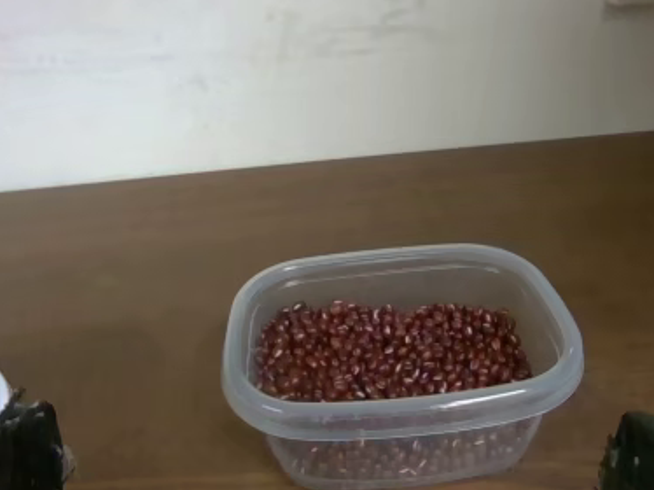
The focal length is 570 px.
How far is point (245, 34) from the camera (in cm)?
56.3
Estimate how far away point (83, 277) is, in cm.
45.7
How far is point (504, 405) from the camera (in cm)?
22.4
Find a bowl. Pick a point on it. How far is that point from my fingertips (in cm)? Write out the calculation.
Where the fingertips would meet: at (340, 434), depth ≈ 9.5 cm
Bowl: at (364, 445), depth ≈ 24.2 cm
Ahead = object depth − fingertip depth = 24.2 − 9.5 = 14.7 cm
Right of the fingertips ≈ 1.0 cm
Down from the fingertips ≈ 5.8 cm
Distance = √(ahead² + right² + down²) = √(14.7² + 1.0² + 5.8²) = 15.8 cm
